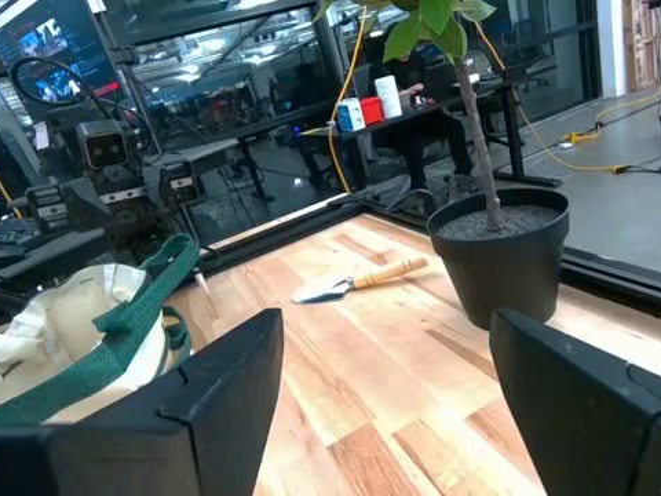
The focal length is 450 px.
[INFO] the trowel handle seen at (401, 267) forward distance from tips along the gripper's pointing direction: 0.399 meters
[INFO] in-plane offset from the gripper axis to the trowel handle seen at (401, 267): Right by 0.047 meters, then down by 0.156 meters
